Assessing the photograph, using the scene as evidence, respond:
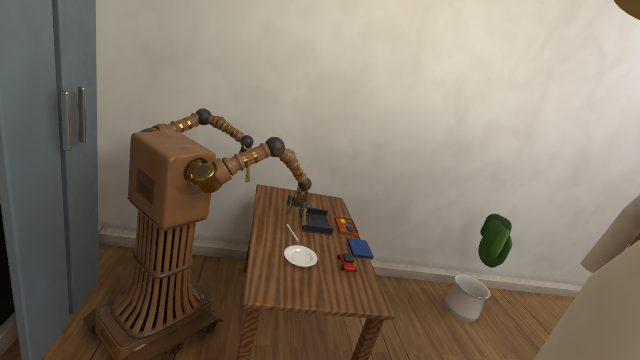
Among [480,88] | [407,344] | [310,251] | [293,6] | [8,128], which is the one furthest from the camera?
[480,88]

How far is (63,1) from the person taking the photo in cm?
122.6

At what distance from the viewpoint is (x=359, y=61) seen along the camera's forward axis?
7.231 ft

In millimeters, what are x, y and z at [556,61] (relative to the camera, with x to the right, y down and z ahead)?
(1762, -883, 2393)

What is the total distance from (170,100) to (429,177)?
2.027 metres

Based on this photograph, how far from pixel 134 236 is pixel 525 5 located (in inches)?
127.93

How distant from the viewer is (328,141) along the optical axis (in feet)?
7.879

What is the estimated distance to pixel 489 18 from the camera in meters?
2.206

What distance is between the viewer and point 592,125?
2652 mm

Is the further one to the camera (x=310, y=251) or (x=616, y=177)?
(x=616, y=177)

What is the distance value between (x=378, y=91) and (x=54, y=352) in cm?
240.5

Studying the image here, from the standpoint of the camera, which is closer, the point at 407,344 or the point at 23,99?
the point at 23,99

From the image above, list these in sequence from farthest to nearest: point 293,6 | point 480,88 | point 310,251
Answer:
point 480,88 > point 293,6 > point 310,251

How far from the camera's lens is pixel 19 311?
1316 mm

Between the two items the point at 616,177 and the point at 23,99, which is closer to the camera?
the point at 23,99

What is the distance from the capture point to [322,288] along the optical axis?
1.436 meters

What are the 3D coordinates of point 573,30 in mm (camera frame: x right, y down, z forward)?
(1830, -1079, 2317)

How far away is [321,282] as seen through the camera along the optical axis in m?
1.471

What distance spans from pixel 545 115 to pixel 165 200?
2.793m

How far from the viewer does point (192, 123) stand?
5.708 feet

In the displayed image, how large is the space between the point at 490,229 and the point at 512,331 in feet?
2.908

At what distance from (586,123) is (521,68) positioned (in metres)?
0.827

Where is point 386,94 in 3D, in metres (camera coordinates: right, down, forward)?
(0.480, -0.618, 2.320)
